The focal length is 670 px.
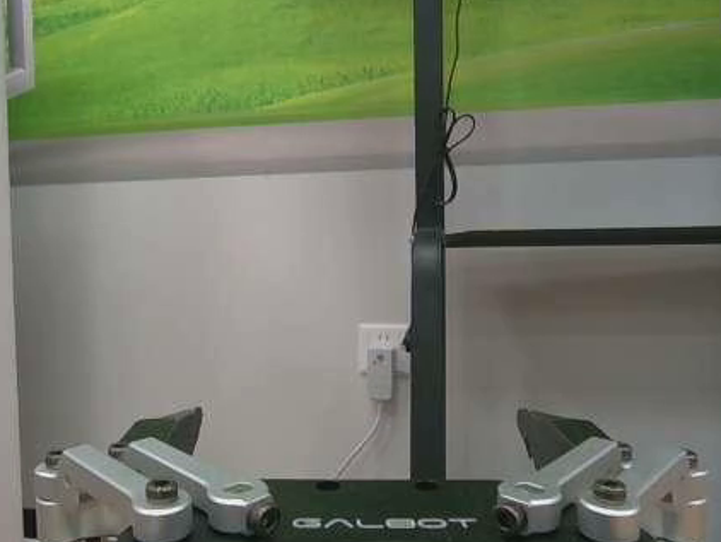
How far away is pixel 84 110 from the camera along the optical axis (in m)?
1.200

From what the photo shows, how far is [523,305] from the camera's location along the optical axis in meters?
1.087

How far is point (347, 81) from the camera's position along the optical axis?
3.661 feet

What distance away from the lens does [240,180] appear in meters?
1.159

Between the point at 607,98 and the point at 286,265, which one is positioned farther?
the point at 286,265

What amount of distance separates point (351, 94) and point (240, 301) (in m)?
0.403

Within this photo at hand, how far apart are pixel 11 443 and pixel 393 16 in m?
0.895

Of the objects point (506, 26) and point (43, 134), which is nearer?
point (506, 26)

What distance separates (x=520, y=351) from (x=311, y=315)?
1.148 feet

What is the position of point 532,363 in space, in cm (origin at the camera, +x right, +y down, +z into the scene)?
(27.4, 14.8, 109.1)

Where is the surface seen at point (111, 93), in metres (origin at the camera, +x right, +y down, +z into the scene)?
(-0.451, -0.322, 1.189)

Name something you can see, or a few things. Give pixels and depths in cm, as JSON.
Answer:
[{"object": "wall socket", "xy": [383, 351], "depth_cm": 110.4}]

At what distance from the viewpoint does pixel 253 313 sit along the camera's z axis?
117.0 centimetres

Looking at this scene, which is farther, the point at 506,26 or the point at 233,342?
the point at 233,342

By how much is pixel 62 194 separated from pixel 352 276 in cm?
56.8

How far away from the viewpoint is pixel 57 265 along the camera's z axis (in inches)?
48.41

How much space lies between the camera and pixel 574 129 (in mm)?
1059

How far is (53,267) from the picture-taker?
1.230 meters
